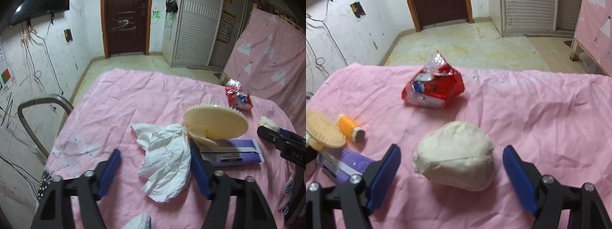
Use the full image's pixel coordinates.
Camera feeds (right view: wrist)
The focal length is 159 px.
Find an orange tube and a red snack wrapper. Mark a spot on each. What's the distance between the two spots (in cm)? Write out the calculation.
Orange tube: pixel (349, 128), depth ≈ 14.8 cm
Red snack wrapper: pixel (434, 88), depth ≈ 15.0 cm
Difference in the image plane ≈ 10.5 cm
Depth difference = 15.0 − 14.8 = 0.2 cm
Distance = √(difference in the image plane² + depth difference²) = √(10.5² + 0.2²) = 10.5 cm
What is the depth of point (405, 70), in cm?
21.3
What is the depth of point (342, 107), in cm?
19.6
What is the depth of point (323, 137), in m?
0.115
